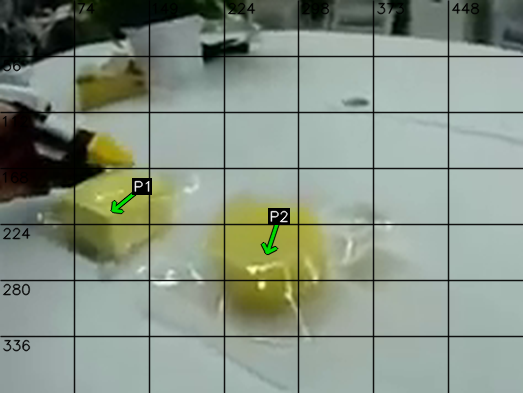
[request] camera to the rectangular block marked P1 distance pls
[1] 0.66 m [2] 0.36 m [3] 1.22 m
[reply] 2
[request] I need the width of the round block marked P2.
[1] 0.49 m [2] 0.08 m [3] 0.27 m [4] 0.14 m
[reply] 2
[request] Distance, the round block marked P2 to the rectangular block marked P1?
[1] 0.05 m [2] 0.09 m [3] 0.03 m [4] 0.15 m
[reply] 4
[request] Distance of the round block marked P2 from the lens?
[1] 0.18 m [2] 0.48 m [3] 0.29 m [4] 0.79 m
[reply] 3
